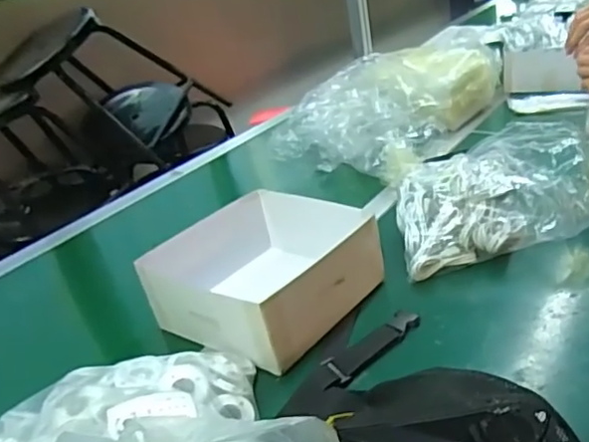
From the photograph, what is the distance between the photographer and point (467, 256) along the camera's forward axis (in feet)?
2.399

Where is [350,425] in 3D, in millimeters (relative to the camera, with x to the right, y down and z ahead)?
(46, 166, 463)

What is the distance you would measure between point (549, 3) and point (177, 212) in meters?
1.481

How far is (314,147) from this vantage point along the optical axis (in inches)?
44.63

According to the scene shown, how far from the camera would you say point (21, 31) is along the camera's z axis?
210.1cm

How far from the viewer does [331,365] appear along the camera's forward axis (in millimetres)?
600

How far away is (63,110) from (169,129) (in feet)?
0.912

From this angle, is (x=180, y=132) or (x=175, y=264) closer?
(x=175, y=264)

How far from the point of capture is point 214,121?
2189mm

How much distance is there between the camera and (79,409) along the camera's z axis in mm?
580

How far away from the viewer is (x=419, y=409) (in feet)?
1.577

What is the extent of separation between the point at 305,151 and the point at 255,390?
0.598 meters

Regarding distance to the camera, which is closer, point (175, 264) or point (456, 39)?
point (175, 264)

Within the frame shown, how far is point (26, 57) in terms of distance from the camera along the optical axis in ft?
5.936

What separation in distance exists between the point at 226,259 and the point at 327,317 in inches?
8.04

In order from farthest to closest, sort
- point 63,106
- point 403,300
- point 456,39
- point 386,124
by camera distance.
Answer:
point 63,106 > point 456,39 > point 386,124 > point 403,300

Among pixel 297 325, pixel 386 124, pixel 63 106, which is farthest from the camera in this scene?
pixel 63 106

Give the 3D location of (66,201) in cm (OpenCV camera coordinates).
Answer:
(-67.9, -5.0, 200.7)

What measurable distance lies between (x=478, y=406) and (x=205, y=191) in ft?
2.930

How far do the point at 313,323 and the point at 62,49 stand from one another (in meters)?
1.403

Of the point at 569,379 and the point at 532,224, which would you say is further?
the point at 532,224

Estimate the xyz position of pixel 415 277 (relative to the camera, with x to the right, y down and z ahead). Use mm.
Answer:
(155, 72, 729)

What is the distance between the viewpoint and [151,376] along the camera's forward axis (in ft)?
1.945
